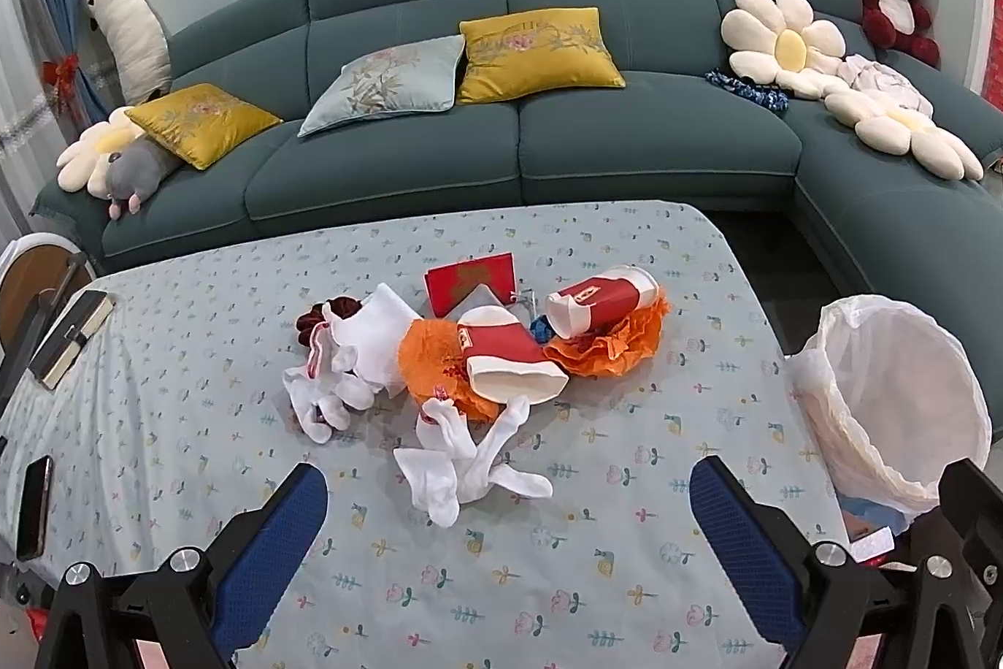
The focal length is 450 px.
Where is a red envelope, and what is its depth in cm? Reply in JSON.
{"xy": [448, 283], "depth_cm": 46.6}
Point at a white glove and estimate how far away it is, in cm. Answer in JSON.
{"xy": [322, 385], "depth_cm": 38.3}
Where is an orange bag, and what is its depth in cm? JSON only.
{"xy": [431, 362], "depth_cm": 37.8}
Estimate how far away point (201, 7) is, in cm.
116.5
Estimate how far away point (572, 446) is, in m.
0.357
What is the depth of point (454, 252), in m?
0.556
